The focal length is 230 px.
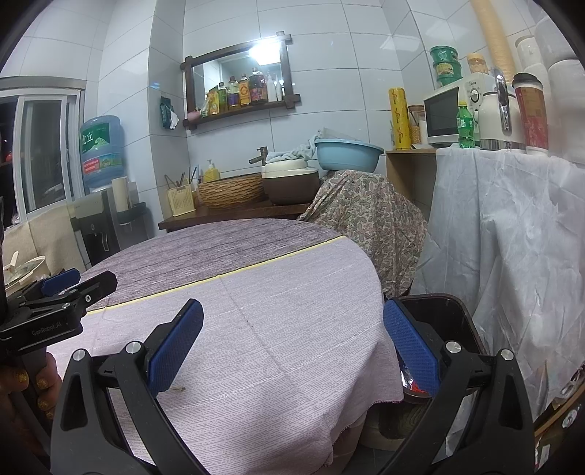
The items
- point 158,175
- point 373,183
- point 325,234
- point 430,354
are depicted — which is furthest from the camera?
point 158,175

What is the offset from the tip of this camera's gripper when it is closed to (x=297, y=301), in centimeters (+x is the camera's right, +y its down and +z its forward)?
(0.6, 5.6, 18.1)

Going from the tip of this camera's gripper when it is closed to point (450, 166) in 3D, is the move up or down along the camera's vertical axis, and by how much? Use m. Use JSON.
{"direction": "up", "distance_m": 0.264}

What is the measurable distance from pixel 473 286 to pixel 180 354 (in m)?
0.689

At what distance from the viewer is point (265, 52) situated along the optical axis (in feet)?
3.573

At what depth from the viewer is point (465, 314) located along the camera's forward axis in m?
0.386

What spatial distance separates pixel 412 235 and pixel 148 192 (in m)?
1.371

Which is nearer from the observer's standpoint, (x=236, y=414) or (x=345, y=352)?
(x=236, y=414)

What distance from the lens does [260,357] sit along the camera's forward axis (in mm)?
217

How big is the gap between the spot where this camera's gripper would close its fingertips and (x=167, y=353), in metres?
0.080

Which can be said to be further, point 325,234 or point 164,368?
point 325,234

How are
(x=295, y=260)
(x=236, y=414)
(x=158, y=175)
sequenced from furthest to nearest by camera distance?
(x=158, y=175) > (x=295, y=260) > (x=236, y=414)

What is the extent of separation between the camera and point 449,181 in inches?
22.95

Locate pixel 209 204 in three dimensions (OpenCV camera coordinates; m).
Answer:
(-0.411, -0.159, 1.053)

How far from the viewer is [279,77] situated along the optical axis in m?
1.144

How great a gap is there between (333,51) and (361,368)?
5.172ft

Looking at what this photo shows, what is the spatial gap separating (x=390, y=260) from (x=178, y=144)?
138.9 cm

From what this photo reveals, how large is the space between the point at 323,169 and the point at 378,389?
1.016m

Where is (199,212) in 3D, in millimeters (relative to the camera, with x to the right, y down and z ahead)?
(-487, -126, 1104)

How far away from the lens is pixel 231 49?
3.430ft

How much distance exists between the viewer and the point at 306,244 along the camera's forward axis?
1.656 feet

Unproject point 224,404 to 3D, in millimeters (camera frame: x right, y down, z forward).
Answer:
(-64, 156, 159)

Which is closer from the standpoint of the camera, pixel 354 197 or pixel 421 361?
pixel 421 361

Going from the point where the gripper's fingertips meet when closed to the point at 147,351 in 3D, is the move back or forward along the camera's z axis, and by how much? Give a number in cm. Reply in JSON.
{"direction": "back", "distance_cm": 6.8}

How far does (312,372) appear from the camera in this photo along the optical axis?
19.2 centimetres

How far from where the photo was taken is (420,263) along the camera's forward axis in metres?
0.769

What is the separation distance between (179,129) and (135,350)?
152.5cm
